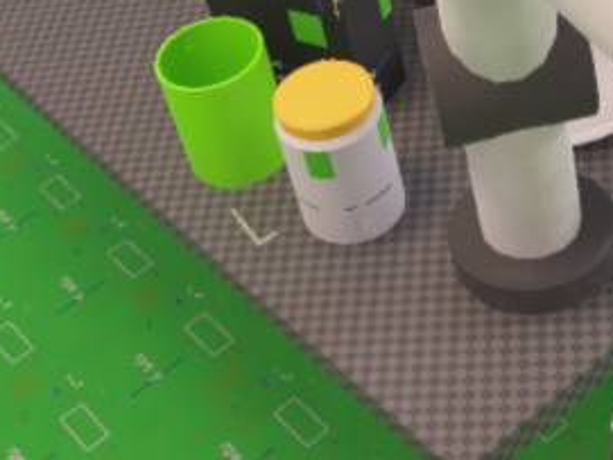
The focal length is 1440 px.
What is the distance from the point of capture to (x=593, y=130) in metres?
1.136

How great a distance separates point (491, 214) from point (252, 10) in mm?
306

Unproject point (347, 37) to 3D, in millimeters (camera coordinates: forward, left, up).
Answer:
(1152, -33, 155)

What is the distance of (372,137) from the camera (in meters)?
1.059

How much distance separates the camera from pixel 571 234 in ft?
3.393

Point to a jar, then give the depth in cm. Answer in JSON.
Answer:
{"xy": [338, 152], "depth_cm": 105.1}

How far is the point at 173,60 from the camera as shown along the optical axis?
1.186m

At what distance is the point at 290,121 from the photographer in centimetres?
104.9

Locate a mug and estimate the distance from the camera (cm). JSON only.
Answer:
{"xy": [225, 112], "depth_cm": 114.1}

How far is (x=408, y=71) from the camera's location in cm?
125.4

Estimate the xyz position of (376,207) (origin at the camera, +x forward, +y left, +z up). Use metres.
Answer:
(1.101, -0.053, 0.018)

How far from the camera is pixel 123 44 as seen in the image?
1370 millimetres

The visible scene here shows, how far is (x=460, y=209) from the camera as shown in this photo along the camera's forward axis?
1.081 meters
